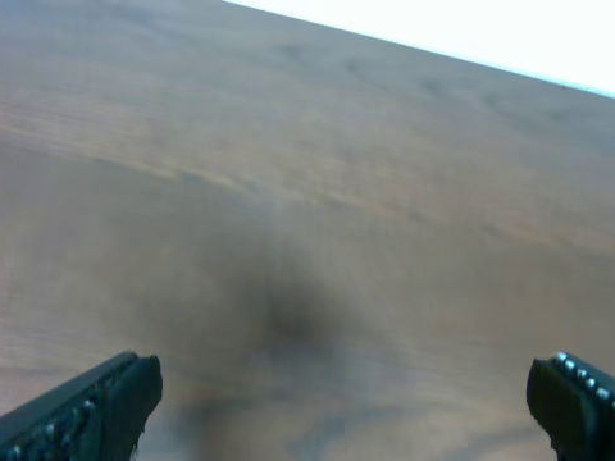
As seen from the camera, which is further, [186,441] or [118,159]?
[118,159]

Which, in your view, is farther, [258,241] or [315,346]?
[258,241]

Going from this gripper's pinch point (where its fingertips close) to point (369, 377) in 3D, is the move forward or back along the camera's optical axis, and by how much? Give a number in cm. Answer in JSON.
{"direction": "forward", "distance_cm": 21.6}

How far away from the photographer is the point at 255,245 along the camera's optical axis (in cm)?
36.5

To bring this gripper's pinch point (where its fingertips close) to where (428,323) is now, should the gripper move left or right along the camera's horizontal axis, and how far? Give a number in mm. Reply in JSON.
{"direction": "right", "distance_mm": 95}

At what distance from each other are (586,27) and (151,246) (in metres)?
0.66

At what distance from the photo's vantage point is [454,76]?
0.59 m

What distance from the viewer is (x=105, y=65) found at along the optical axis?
0.47m

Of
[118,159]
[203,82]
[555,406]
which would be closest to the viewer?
[555,406]

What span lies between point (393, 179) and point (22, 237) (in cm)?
33.1

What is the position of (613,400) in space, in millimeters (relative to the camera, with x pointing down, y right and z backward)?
(30, 54, -68)

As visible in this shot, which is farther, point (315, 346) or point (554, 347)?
point (554, 347)

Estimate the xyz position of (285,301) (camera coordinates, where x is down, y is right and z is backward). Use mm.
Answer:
(57, -17, -337)

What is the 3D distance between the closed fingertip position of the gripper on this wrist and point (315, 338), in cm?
23.3

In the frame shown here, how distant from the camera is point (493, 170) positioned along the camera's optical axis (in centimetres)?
47.6

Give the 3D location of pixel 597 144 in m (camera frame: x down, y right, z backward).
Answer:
(-0.123, 0.412, -0.550)

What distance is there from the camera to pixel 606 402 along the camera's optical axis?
7.0 cm

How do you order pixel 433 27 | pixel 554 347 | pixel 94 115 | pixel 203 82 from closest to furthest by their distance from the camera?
pixel 554 347, pixel 94 115, pixel 203 82, pixel 433 27

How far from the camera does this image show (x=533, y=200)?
1.498 feet

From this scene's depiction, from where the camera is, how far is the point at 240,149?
0.43 metres

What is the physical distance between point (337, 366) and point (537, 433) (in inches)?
6.41

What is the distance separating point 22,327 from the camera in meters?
0.30

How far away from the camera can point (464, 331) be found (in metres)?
0.34

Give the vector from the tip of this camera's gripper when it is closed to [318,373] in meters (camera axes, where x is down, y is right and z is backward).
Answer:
(0.072, 0.000, -0.213)

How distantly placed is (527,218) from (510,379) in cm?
19.2

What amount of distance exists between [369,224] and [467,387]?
16.6 centimetres

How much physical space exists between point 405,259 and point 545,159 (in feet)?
0.91
